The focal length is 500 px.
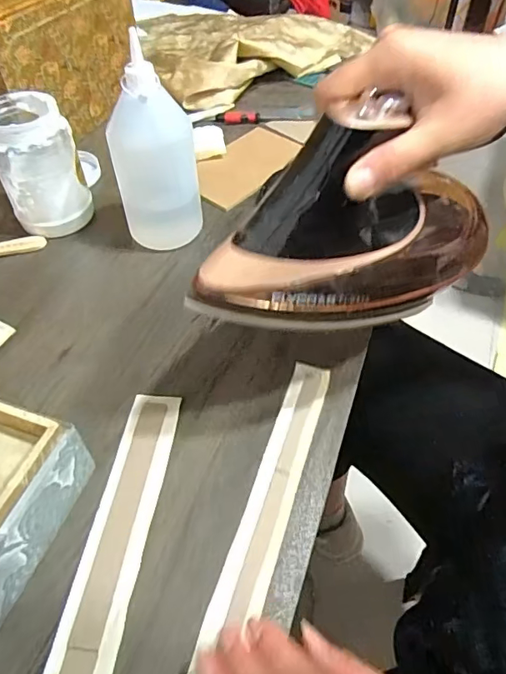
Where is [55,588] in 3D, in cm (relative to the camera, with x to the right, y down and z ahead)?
(-12.1, 15.4, 33.3)

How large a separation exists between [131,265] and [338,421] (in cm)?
25.9

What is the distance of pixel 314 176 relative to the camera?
0.883ft

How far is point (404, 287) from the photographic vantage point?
0.329 m

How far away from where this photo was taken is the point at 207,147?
0.606 metres

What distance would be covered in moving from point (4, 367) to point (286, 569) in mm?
275

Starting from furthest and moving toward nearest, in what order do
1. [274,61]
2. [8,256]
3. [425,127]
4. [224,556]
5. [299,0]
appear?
[299,0]
[274,61]
[8,256]
[224,556]
[425,127]

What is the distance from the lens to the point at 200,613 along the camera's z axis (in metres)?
0.321

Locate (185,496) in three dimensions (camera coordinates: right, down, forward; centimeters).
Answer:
(-4.6, 10.9, 36.4)

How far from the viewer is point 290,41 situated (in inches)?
29.78

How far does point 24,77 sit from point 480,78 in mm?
485

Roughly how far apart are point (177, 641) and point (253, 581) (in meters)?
0.053

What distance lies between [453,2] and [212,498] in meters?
2.698

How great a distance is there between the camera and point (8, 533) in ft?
0.968

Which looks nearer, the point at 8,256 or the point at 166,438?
the point at 166,438

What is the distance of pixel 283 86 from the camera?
0.735 m

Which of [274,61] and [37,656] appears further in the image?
[274,61]

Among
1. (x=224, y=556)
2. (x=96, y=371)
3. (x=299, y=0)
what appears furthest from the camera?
(x=299, y=0)

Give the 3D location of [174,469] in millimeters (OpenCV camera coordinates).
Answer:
(-55, 92, 374)

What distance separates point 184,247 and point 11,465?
0.877 feet

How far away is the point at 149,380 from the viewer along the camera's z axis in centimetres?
41.7

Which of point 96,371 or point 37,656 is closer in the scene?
point 37,656

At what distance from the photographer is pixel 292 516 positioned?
34.9cm
